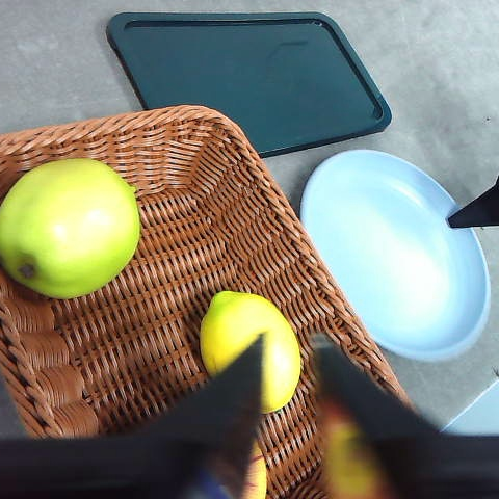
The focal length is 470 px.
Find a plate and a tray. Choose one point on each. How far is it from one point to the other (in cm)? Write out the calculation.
Plate: pixel (398, 260), depth ≈ 44.4 cm
Tray: pixel (247, 73), depth ≈ 46.4 cm
Difference in the image plane ≈ 23.3 cm
Depth difference = 46.4 − 44.4 = 2.0 cm
Distance = √(difference in the image plane² + depth difference²) = √(23.3² + 2.0²) = 23.4 cm
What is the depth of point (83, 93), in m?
0.379
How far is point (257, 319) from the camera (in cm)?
27.9
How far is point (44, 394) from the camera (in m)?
0.223
